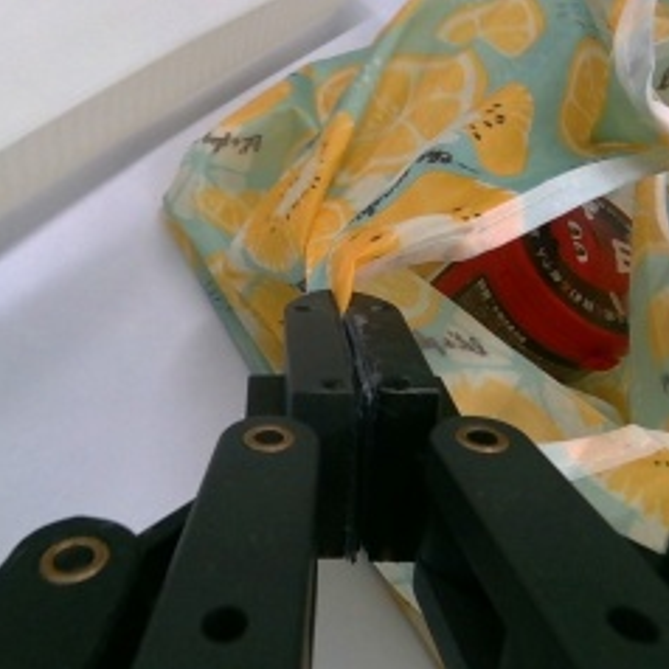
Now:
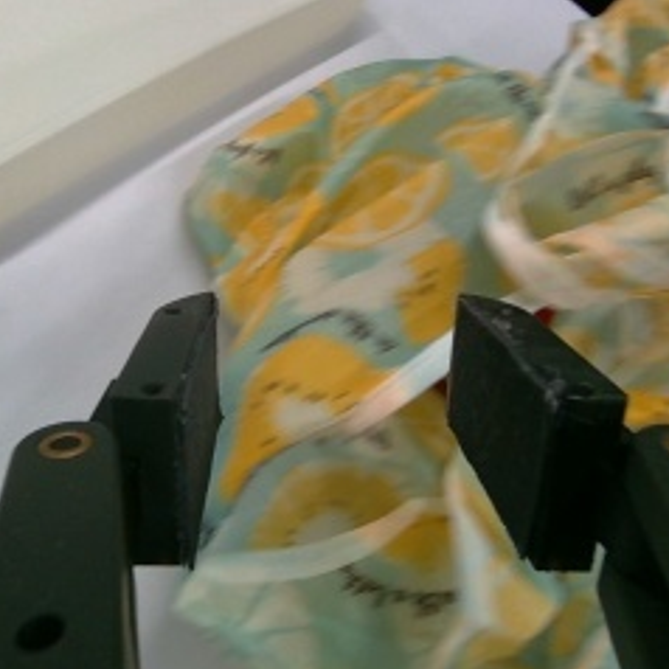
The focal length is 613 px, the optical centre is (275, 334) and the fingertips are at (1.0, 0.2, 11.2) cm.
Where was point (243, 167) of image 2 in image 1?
[225, 158]
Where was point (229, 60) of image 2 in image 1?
[202, 57]
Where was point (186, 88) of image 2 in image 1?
[158, 88]
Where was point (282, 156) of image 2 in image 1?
[266, 139]
